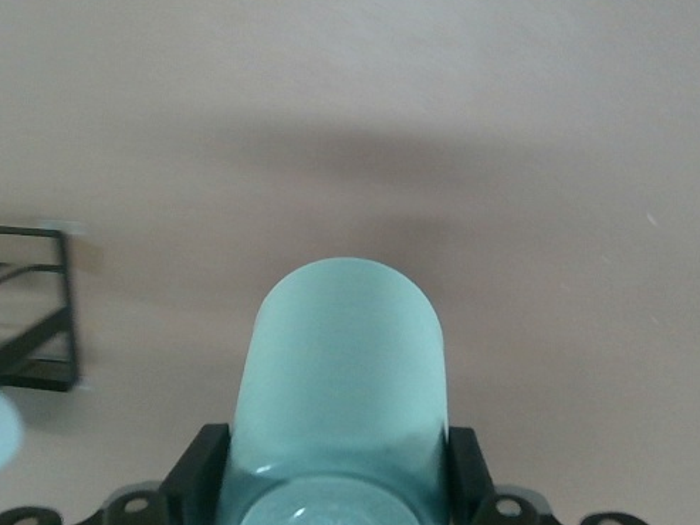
1. Tell me the distance from the viewpoint to the mint cup at (342, 395). I need it in centimeters.
13.9 centimetres
2. For the point at (619, 504) and the point at (93, 4), whose distance to the camera is larger?
the point at (619, 504)
3. Length of the straight line joining the point at (696, 354) and the point at (325, 227)? I need it in centimeters.
30.3 centimetres
4. Find the distance between the point at (538, 336) and the point at (619, 504). I need it in centimeters.
18.1 centimetres
5. Out of the point at (696, 354) and the point at (340, 9), which is closer in?
the point at (340, 9)
6. Measure how far the mint cup at (342, 395) and the point at (340, 9) are from each other. I need it in centimeters.
29.2 centimetres
